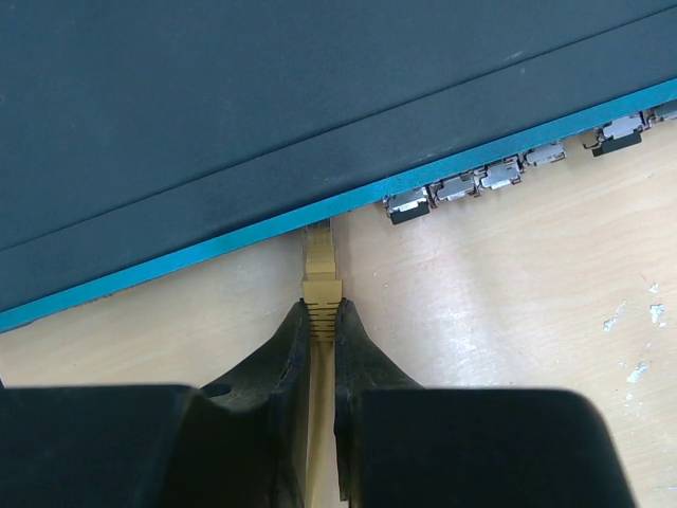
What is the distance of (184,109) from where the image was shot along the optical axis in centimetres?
10.6

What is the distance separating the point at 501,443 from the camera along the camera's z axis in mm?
31

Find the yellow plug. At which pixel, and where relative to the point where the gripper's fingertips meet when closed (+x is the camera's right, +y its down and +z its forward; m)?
(319, 277), offset (-0.001, -0.012, -0.012)

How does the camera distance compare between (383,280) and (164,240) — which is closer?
(164,240)

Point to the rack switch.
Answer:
[212,106]

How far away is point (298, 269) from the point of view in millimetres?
150

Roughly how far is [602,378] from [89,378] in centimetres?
19.0

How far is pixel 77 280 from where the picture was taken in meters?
0.111

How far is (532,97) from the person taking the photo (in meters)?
0.102

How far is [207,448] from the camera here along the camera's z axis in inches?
1.32

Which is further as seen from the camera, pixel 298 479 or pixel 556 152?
pixel 556 152

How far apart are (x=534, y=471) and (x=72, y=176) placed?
0.397 ft

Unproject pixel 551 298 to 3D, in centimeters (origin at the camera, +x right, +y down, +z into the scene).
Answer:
(7.5, 1.5, 14.8)

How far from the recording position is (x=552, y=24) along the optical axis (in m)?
0.100

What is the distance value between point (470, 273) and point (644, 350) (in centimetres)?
6.9

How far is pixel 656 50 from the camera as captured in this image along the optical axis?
0.326ft

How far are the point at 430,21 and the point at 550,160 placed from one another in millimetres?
56

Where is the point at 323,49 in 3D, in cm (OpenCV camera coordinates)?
(-0.4, -5.1, 10.3)

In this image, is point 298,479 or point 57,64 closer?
point 298,479

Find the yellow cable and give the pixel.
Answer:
[321,445]
